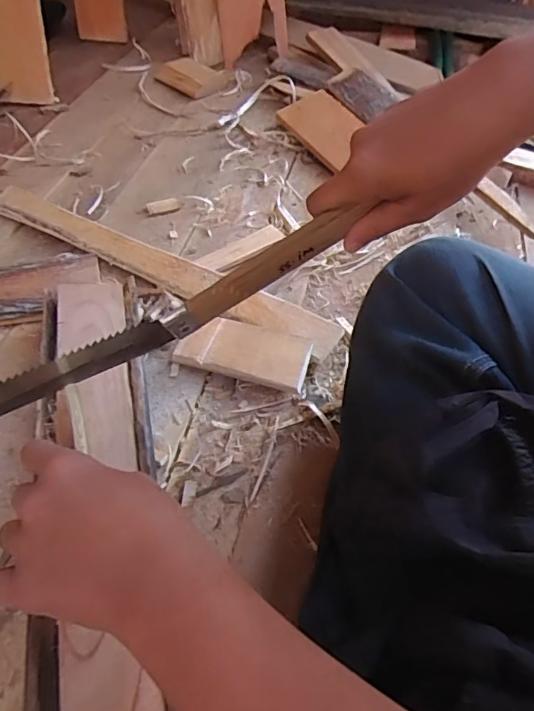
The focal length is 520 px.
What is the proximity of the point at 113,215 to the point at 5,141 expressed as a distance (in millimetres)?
252

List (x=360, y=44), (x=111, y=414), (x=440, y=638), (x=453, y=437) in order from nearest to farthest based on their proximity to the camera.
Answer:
(x=440, y=638) < (x=453, y=437) < (x=111, y=414) < (x=360, y=44)

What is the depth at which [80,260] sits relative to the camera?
60.0cm

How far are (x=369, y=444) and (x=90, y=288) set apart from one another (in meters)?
0.328

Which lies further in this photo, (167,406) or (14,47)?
(14,47)

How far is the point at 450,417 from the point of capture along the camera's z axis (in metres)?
0.282

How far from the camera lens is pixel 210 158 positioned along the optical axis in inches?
31.00

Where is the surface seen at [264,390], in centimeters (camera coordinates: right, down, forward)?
(-0.2, 3.4, 51.7)

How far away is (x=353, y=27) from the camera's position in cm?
102.0

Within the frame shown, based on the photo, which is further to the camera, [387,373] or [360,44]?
[360,44]

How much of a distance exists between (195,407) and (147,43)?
903mm

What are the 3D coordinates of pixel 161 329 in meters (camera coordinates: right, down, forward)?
(-0.070, -0.018, 0.345)

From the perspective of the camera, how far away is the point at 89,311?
48.9 cm

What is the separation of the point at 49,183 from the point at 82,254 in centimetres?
18.7

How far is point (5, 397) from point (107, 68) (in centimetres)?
86.0

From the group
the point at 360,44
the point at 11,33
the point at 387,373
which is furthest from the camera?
the point at 360,44

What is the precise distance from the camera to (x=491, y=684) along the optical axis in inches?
8.78

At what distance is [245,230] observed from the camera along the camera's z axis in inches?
26.46

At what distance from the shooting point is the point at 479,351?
0.322m

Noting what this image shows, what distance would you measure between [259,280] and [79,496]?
171mm

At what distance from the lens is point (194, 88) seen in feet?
2.973

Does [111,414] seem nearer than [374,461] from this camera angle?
No

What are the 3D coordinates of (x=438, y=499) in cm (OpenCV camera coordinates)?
(8.9, 7.4, 26.8)
